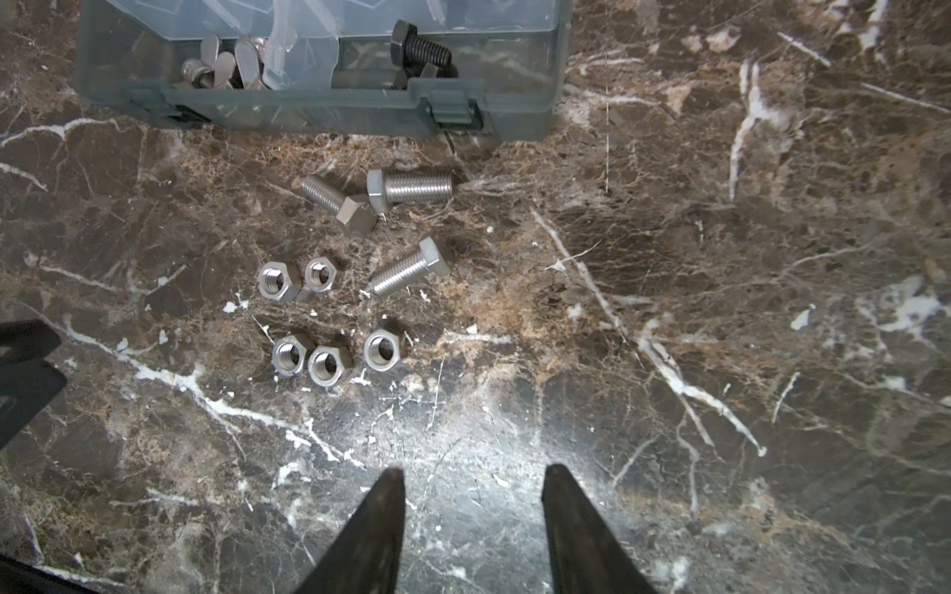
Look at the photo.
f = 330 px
- Quick check: fingertips to the silver hex nut near (279, 277), along the approach axis, how far?
- 15.1 centimeters
- What's the planar correction from the current tool axis to the black screw near (414, 50)?
- Left 3.7 centimeters and up 12.0 centimeters
- Is the silver hex nut near (279, 277) further left than the gripper is?
- Yes
